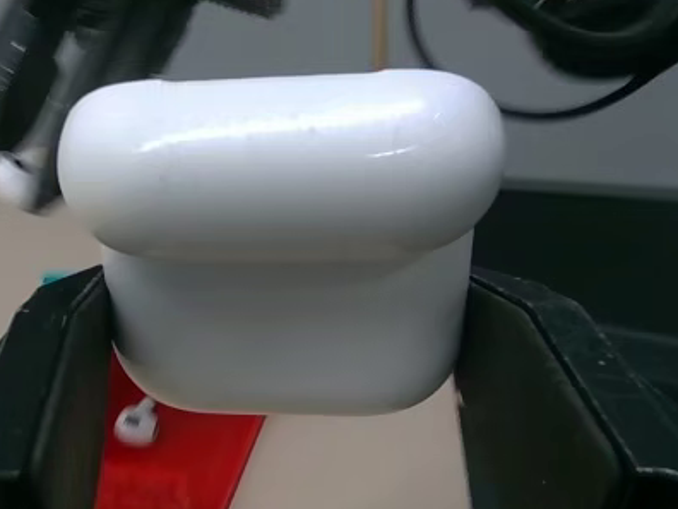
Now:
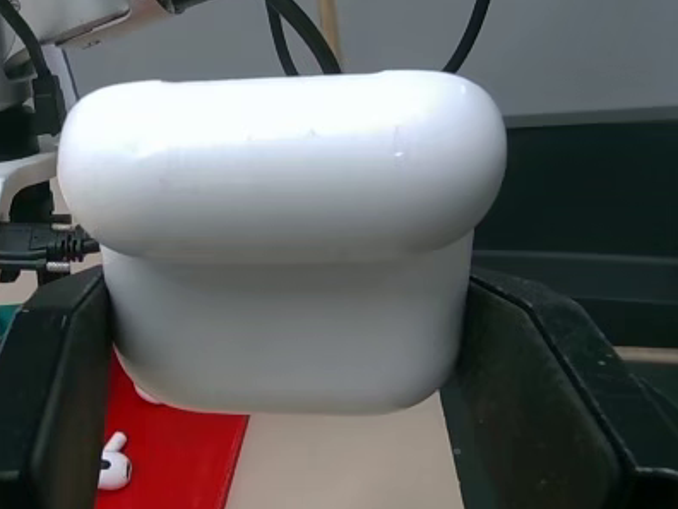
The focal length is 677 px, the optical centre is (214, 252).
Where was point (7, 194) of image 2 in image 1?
hidden
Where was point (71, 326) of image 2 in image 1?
on the gripper
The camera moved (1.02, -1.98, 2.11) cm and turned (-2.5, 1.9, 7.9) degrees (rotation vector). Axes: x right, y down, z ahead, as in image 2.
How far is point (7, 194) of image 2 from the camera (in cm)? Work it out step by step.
In image 1: hidden, so can't triangulate
Depth by eye ≈ 24.9 cm
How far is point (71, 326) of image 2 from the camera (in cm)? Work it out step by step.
In image 1: it moves with the camera, so can't triangulate
Depth by eye ≈ 8.2 cm
